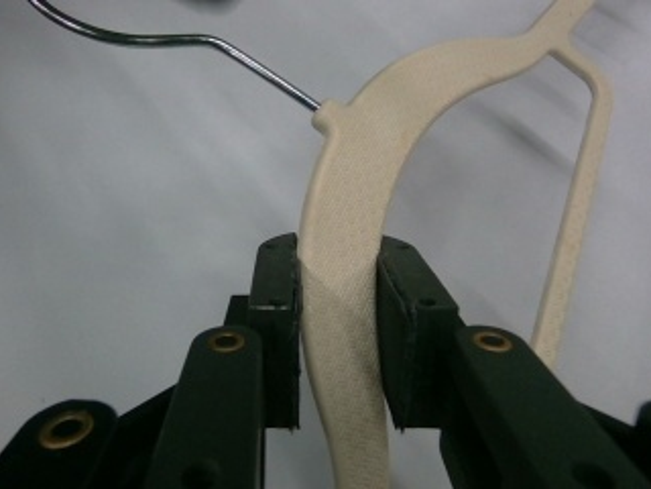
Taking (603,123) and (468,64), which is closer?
(468,64)

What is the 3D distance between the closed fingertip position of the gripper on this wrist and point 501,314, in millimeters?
55

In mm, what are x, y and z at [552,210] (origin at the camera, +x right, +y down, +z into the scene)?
(75, -11, 151)

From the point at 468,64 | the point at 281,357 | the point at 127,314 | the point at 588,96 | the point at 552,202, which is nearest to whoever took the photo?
the point at 281,357

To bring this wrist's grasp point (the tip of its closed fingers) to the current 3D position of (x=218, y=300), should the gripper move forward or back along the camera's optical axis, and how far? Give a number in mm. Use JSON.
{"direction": "forward", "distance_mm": 19}

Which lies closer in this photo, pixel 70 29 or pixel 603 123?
pixel 603 123

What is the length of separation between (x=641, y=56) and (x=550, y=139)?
66mm

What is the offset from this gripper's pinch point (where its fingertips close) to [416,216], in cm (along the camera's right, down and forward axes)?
(2.8, -1.6, 3.6)

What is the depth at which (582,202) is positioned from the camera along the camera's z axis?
15.2 centimetres

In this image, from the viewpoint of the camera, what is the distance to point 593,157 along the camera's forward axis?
0.524 ft

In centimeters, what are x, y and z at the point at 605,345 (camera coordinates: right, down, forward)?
(7.9, 2.9, 13.0)

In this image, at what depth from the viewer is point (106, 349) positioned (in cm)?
12.4

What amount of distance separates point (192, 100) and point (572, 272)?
0.147m

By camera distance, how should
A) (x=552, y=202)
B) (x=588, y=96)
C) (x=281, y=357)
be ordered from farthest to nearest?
(x=588, y=96), (x=552, y=202), (x=281, y=357)

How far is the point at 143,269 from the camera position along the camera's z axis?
0.447 ft

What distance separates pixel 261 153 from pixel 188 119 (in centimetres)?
3.4

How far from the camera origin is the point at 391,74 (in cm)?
9.6

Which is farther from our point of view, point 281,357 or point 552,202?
point 552,202

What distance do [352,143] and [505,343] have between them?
4.7 centimetres

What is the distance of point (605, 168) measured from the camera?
6.33 inches

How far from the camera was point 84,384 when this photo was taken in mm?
119

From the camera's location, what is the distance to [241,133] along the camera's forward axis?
165mm

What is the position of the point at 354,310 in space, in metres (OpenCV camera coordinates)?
(0.005, 0.013, 0.085)

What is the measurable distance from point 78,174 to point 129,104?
36 millimetres

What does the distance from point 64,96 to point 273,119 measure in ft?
0.285

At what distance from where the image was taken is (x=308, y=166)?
0.158 meters

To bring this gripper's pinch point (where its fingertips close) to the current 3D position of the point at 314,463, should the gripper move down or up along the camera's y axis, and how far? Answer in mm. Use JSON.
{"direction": "down", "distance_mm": 41}
